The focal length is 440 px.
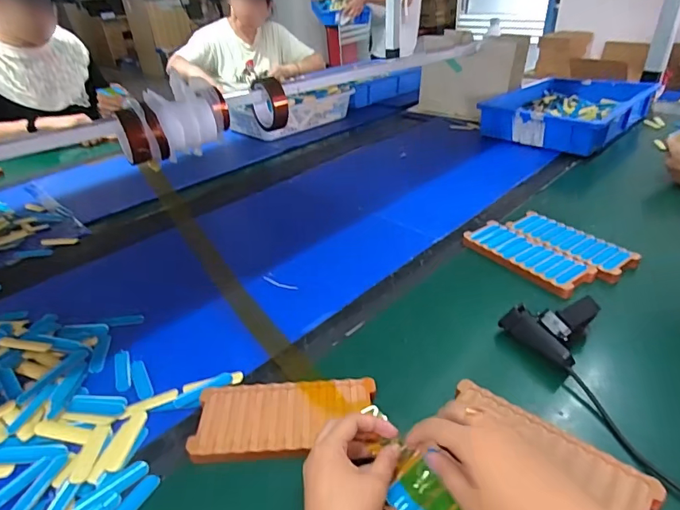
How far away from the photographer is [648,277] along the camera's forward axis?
0.700 m

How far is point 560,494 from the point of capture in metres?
0.261

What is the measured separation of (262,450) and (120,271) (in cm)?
39.0

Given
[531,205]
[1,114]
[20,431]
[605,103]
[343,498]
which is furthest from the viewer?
[1,114]

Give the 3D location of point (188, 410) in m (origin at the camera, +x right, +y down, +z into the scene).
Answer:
(-0.156, 0.160, 0.452)

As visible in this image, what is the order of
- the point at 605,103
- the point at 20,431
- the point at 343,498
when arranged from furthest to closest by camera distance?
the point at 605,103 → the point at 20,431 → the point at 343,498

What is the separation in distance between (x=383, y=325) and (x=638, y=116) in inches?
41.19

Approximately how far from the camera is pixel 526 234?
26.63 inches

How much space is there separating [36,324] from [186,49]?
161.3 centimetres

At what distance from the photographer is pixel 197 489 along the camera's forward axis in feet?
1.248

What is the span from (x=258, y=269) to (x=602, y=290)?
0.565m

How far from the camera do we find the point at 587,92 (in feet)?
4.096

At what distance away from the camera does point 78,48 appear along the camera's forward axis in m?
1.559

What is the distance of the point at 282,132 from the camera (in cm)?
122.7

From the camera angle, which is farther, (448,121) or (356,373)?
(448,121)

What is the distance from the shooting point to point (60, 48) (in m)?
1.497

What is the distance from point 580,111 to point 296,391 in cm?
115.4

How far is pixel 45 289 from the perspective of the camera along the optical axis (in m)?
0.614

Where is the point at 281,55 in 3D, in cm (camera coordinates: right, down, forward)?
(-26.5, -89.9, 197.8)

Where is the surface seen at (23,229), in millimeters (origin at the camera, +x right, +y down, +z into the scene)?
(-591, -48, 820)

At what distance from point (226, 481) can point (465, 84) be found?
115.6cm

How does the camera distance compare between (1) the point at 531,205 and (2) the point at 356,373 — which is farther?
(1) the point at 531,205
